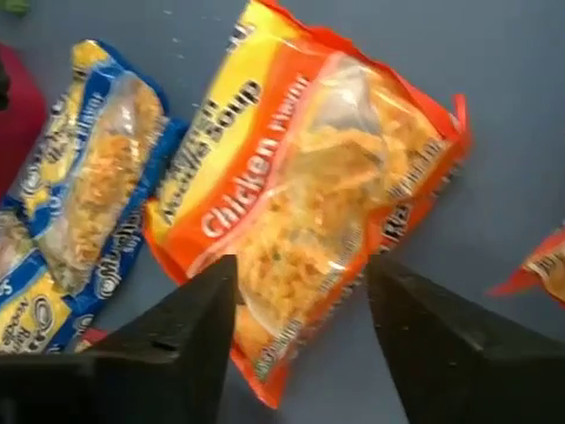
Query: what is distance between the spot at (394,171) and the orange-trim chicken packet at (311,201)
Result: 0.030 m.
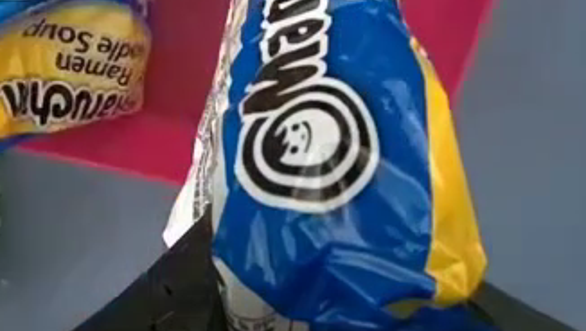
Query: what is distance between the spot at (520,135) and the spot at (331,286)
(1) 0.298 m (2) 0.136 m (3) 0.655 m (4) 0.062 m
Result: (1)
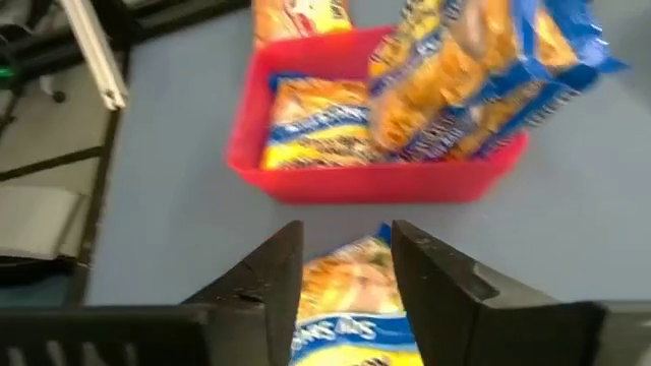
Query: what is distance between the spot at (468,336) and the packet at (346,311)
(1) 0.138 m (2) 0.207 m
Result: (1)
